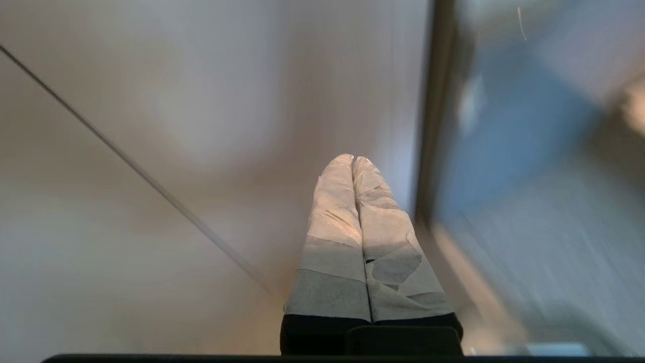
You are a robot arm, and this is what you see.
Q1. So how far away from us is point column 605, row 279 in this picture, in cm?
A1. The depth is 102.8 cm.

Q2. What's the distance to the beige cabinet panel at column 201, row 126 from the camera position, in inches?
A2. It's about 20.0 in away.

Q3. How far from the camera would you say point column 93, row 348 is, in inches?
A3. About 31.5 in.

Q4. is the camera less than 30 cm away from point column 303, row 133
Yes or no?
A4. No

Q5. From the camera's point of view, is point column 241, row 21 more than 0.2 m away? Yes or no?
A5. Yes

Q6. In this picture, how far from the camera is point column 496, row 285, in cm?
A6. It's about 107.3 cm away.

